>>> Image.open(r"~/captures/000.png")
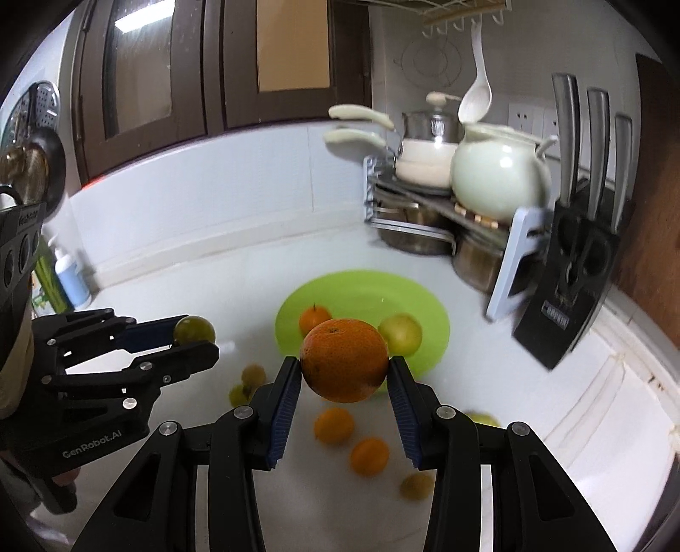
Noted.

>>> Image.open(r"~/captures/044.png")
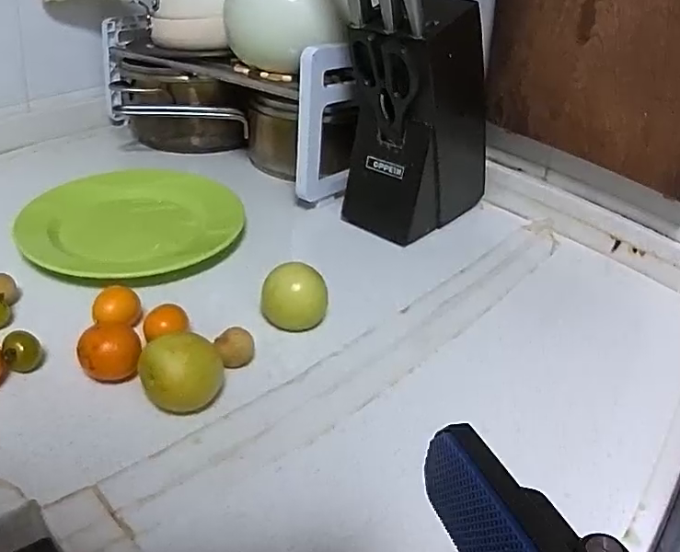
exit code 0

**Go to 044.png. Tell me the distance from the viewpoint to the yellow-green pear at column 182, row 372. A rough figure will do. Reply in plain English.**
I'd estimate 0.31 m.

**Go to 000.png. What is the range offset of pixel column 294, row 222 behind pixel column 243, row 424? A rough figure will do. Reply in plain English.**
Around 0.50 m, I think.

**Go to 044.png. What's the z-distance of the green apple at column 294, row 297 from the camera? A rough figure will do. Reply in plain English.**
That's 0.40 m.

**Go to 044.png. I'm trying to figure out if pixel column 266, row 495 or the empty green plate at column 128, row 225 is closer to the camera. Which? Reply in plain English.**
Pixel column 266, row 495 is the nearer one.

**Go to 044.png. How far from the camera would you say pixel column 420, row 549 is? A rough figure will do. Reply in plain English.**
0.27 m, roughly.

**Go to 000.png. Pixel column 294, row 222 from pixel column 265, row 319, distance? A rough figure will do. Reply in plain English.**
Roughly 0.29 m in a straight line.

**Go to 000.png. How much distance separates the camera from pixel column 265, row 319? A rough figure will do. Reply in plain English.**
Maybe 0.36 m.

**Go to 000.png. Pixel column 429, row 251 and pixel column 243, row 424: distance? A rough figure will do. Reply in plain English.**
Estimated: 0.47 m.

